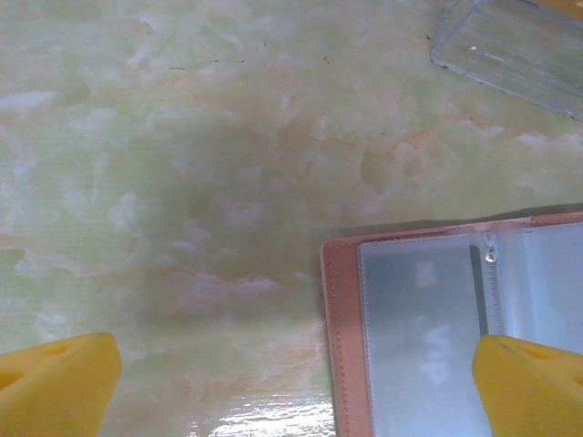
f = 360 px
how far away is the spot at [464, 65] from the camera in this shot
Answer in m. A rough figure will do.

0.17 meters

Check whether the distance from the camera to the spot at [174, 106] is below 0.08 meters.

no

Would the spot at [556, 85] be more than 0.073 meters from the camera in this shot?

yes

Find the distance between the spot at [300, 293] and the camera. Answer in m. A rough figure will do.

0.16 meters

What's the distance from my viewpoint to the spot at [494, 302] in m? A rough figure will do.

0.16 meters

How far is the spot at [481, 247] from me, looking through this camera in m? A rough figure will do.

0.16 meters

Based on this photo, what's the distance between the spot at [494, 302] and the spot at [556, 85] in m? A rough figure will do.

0.12 meters

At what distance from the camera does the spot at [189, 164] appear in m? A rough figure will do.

0.15 meters

